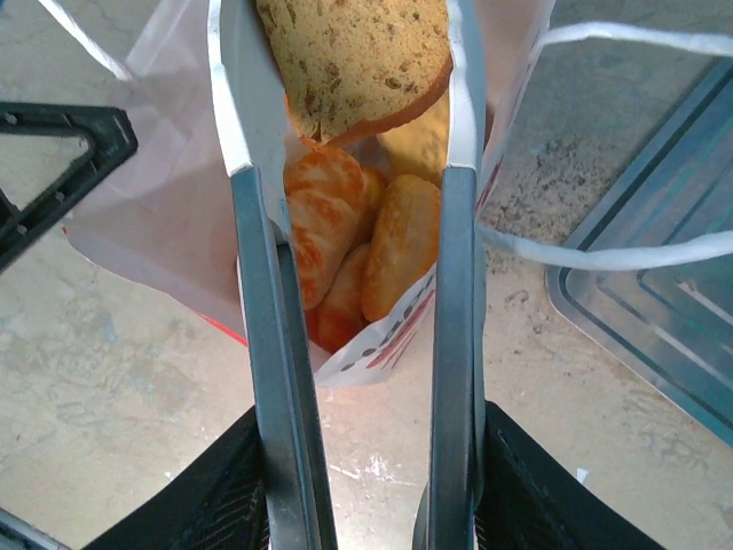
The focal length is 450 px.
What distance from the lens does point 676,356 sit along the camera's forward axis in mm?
367

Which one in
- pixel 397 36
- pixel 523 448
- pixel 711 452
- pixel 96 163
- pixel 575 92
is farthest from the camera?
pixel 575 92

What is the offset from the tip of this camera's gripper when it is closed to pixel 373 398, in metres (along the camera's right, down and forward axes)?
(0.005, 0.076, 0.294)

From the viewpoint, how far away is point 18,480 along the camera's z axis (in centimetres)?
41.1

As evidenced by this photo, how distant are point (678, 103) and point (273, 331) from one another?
1.567 feet

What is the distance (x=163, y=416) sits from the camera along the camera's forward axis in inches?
16.04

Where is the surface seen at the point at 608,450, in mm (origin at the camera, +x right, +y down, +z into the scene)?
(195, 144, 359)

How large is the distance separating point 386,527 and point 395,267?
225 mm

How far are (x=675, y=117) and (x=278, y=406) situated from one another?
468 mm

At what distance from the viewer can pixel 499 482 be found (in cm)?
7.4

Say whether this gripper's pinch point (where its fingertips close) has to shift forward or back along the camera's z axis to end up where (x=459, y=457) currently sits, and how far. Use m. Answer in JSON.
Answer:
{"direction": "back", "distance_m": 0.020}

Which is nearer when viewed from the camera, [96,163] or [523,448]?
[523,448]

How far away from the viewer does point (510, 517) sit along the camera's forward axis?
0.238ft

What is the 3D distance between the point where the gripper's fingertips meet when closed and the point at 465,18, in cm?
9.5

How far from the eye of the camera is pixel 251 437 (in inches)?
3.05

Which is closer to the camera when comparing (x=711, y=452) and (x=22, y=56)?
(x=711, y=452)

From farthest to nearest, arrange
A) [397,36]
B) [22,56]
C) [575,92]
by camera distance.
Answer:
[22,56] > [575,92] > [397,36]

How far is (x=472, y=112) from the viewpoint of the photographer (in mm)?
94

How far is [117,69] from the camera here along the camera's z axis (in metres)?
0.165

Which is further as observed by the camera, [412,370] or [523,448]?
[412,370]

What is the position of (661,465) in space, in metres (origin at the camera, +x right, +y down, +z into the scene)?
(0.234, 0.153, 0.352)

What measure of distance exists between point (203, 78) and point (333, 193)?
0.114 m

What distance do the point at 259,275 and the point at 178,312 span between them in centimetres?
37.7

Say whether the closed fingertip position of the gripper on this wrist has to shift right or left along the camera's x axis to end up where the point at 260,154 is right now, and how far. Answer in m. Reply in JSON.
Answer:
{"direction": "left", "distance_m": 0.026}

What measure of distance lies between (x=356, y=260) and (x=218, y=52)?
225 mm

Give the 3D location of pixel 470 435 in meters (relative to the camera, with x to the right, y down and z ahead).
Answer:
(0.018, 0.028, 0.077)

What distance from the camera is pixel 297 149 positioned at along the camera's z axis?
1.004ft
